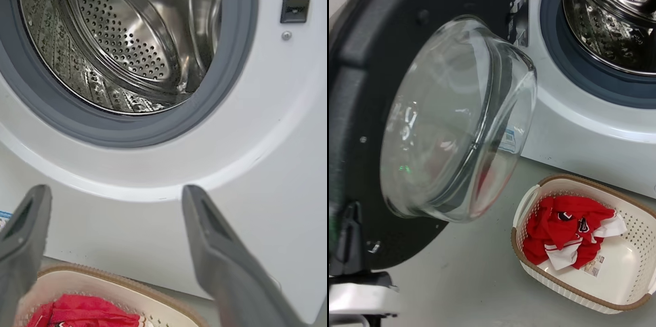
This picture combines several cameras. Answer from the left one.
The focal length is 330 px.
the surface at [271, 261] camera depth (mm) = 485
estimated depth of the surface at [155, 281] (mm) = 597
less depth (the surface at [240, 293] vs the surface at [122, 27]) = surface at [240, 293]
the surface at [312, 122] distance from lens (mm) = 360
